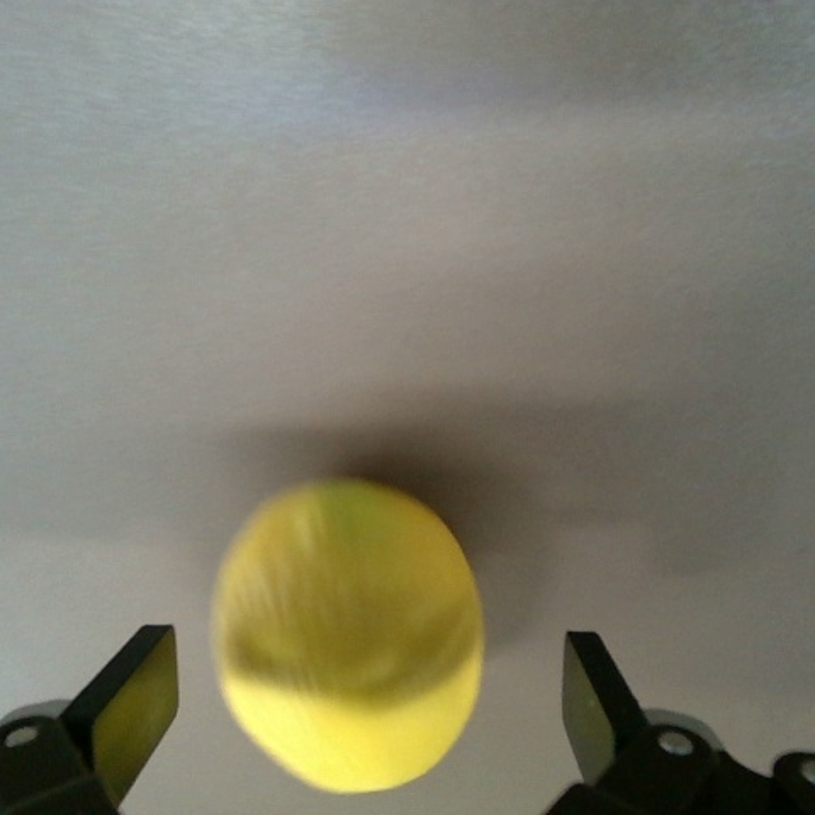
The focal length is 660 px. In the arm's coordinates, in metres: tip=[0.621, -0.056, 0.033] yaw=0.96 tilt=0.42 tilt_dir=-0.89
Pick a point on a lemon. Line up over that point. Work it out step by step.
Lemon: pixel (348, 656)
Going straight down, the gripper lands at: (371, 663)
Offset right in the image ≈ 0.001 m
Offset up in the image ≈ 0.029 m
Image right, in the arm's axes = (cos(yaw), sin(yaw)) = (cos(0.96), sin(0.96)) = (0.574, 0.819)
Image up, in the arm's axes = (-sin(yaw), cos(yaw)) = (-0.819, 0.574)
Move = offset right · image right + offset up · image up = 0.001 · (0.574, 0.819) + 0.029 · (-0.819, 0.574) = (-0.023, 0.017) m
Target = tip + move = (0.621, -0.056) + (-0.023, 0.017) = (0.598, -0.039) m
Length of the move = √((-0.023)² + 0.017²) = 0.029 m
Already lined up (within 0.02 m)? 0.029 ≥ 0.02, so no
